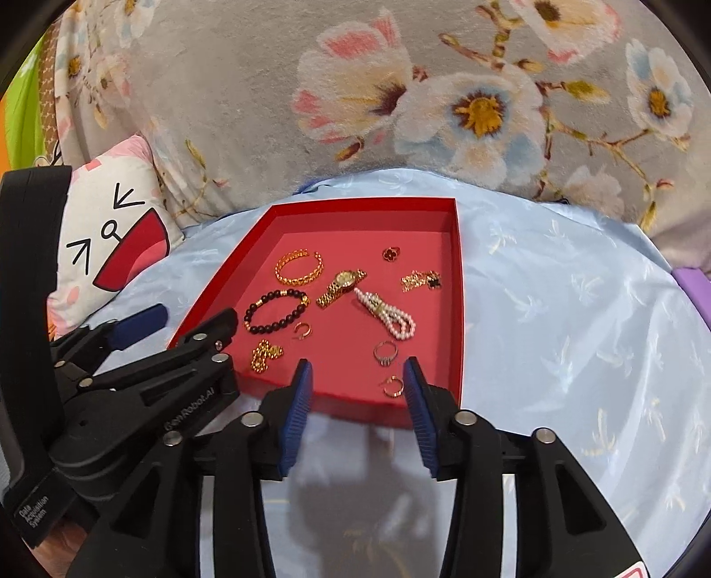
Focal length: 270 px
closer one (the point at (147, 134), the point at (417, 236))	the point at (417, 236)
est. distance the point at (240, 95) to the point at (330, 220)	0.253 m
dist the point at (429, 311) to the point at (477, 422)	0.178 m
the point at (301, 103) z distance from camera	0.312 m
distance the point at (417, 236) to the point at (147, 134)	0.614 m
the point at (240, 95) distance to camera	0.304 m
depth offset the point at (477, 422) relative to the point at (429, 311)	-0.174 m
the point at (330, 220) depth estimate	0.351 m
